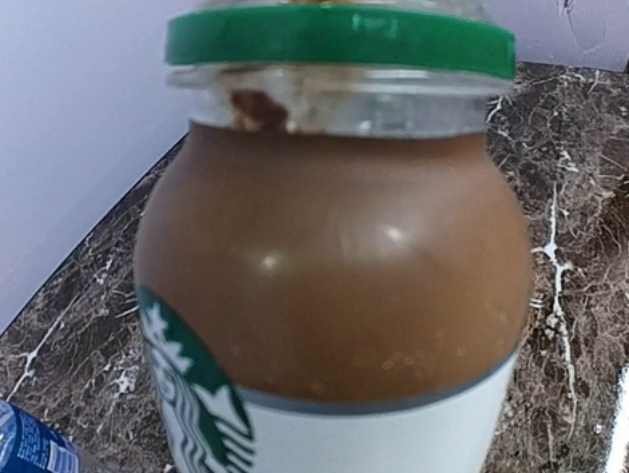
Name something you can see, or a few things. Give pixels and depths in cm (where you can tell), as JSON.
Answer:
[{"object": "green ring", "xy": [338, 38]}, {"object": "blue-labelled bottle", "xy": [18, 457], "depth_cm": 21.7}]

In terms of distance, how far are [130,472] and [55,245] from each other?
0.388m

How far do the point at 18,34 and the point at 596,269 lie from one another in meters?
0.745

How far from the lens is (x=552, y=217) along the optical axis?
0.445m

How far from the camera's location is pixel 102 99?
630 mm

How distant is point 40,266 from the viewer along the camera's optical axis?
589 mm

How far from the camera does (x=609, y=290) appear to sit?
366 mm

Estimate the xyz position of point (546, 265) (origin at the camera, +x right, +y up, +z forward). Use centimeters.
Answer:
(22.6, -3.0, 40.7)

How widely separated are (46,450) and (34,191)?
439 mm

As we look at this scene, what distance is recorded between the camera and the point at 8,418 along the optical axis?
0.228 meters

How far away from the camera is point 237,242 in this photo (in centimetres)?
4.5

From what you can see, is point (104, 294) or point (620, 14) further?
point (620, 14)

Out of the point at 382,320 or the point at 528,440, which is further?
the point at 528,440

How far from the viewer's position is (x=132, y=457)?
36.8cm

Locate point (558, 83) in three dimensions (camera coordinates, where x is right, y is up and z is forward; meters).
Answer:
(0.381, 0.233, 0.614)

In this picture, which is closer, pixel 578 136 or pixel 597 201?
pixel 597 201

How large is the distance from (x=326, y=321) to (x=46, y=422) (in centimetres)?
50.8

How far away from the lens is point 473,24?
4.4cm
